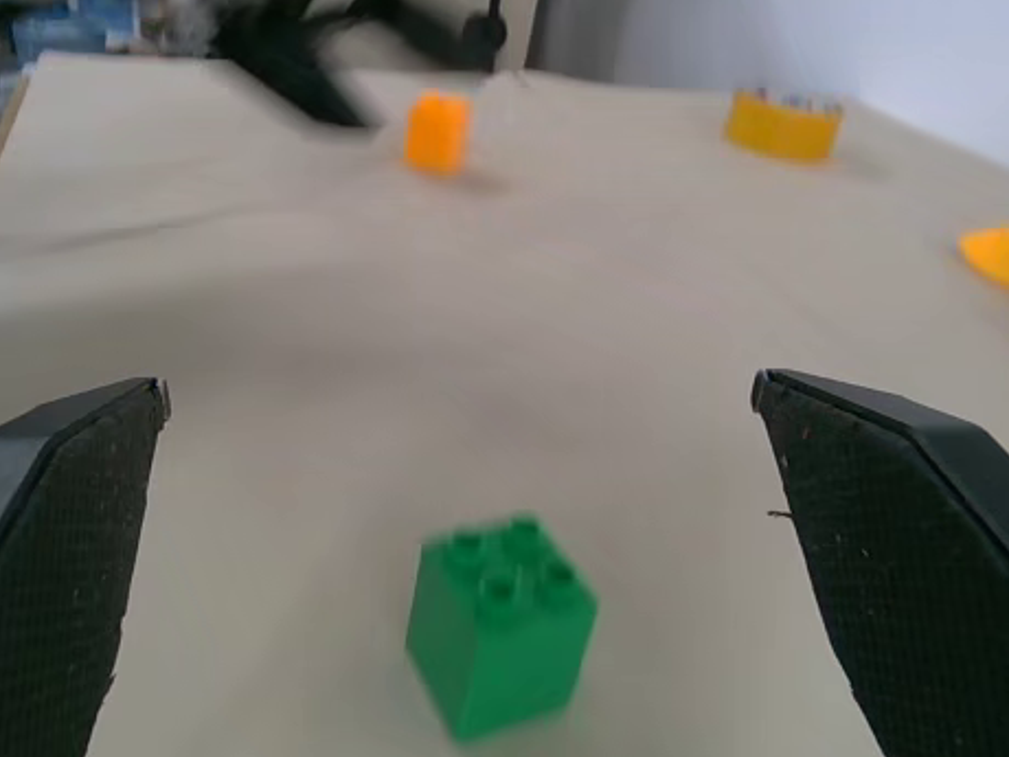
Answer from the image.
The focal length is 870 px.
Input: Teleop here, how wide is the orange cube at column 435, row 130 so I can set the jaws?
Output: 0.039 m
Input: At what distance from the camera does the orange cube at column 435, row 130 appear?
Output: 0.534 m
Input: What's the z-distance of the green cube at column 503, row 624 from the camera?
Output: 0.191 m
